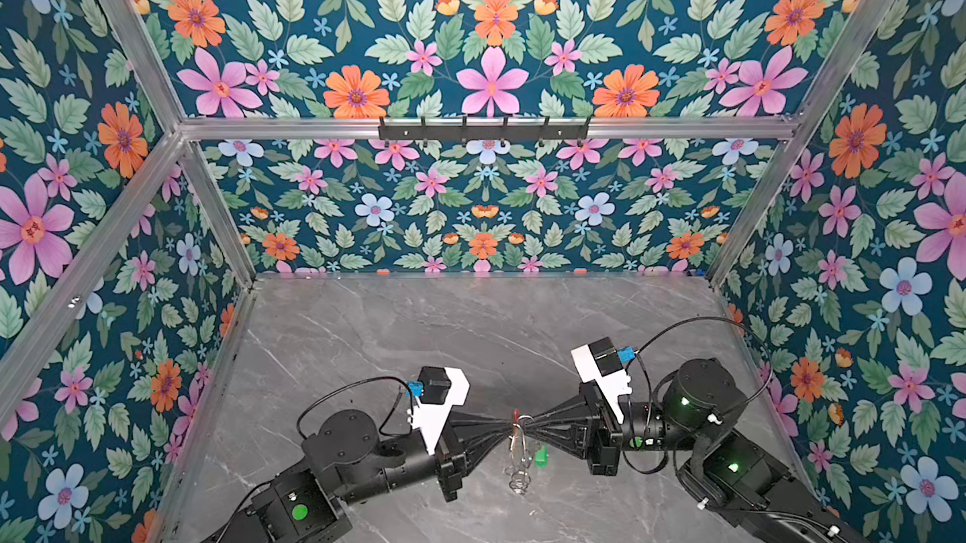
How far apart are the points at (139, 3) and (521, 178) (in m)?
0.733
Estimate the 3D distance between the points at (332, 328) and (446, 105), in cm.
53.9
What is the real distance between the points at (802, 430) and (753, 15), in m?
0.769
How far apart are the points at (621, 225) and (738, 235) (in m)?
0.272
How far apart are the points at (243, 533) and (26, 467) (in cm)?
40.3
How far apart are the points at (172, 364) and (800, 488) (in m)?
1.032
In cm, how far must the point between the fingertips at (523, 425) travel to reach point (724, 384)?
21.9
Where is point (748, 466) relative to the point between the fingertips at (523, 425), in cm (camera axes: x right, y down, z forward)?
23.0, 3.0, -6.4
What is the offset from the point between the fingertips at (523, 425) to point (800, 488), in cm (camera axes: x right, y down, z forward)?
27.1, 4.6, -8.4
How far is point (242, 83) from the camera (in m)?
0.893
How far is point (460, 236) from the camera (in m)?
1.176
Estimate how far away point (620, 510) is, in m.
0.875
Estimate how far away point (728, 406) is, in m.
0.486
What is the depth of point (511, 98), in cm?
92.2
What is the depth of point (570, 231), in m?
1.173
